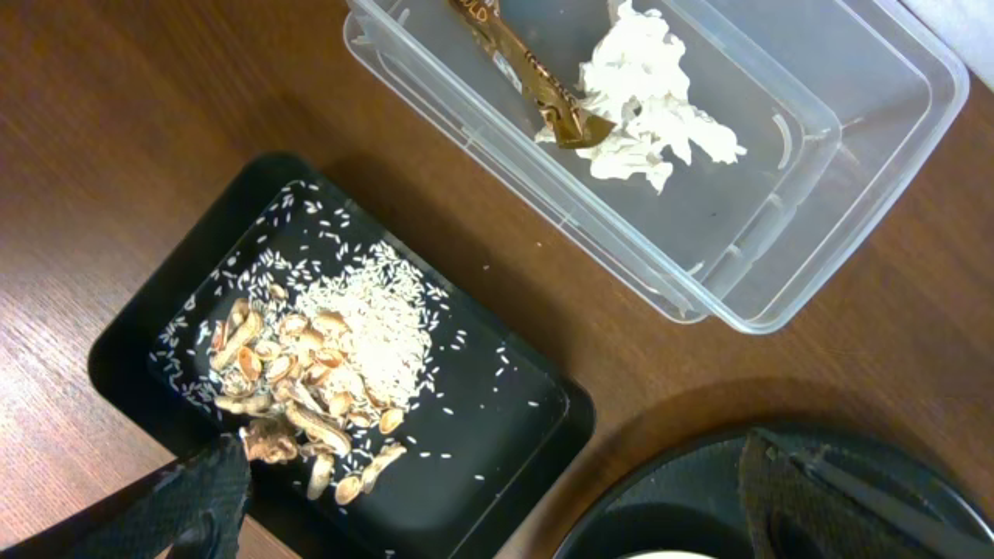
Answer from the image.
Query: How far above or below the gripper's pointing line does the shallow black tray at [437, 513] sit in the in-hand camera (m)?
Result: Go 0.221 metres down.
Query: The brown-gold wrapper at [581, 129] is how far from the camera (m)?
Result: About 0.311 metres.
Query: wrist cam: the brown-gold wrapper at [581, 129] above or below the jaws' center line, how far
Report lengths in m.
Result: About 0.020 metres up.
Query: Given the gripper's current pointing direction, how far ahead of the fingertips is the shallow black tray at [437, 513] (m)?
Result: 0.168 metres forward.
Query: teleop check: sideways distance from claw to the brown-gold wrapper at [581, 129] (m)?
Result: Something like 0.051 metres to the right.
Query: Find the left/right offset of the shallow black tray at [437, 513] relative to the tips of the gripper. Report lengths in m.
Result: I'd say 0.042 metres to the left.
